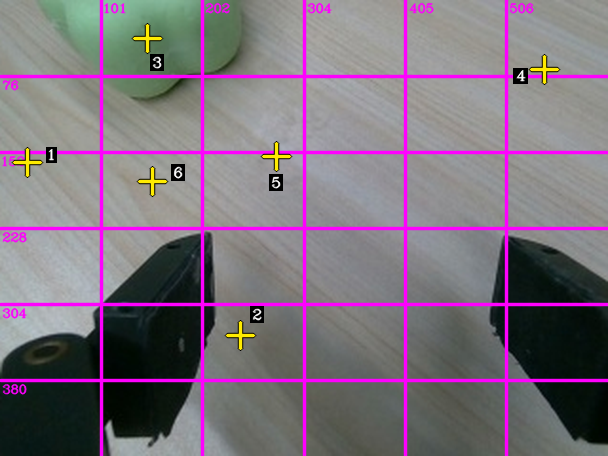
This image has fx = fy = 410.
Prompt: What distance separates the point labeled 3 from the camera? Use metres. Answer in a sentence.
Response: It's roughly 0.123 m from the lens.

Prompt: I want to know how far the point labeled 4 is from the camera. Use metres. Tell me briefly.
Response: Roughly 0.142 m.

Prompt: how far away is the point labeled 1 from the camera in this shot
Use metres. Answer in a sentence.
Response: The point labeled 1 sits about 0.145 m away.

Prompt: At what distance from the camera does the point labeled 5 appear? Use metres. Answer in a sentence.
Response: I'd say 0.138 m.

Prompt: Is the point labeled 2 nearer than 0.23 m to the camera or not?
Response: yes

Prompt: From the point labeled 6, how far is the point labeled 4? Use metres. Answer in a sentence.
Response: It's about 0.140 m.

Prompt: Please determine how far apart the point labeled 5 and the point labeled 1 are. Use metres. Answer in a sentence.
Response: That's roughly 0.087 m.

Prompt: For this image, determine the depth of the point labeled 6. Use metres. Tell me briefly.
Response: 0.138 m or so.

